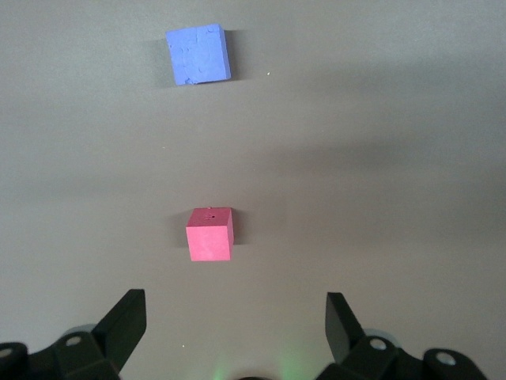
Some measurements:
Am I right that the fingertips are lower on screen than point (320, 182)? Yes.
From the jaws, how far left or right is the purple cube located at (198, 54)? 5.5 cm left.
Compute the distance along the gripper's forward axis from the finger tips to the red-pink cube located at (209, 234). 27.7 cm.
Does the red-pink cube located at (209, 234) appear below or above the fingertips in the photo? Above.
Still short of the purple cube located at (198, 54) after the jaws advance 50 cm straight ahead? No.
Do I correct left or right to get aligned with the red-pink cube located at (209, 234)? Left.
